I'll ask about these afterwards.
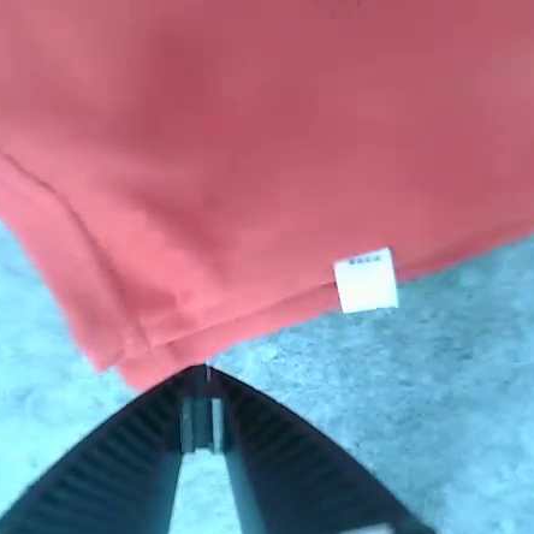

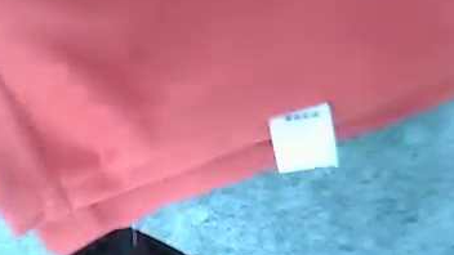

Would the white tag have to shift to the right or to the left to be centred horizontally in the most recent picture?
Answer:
Left
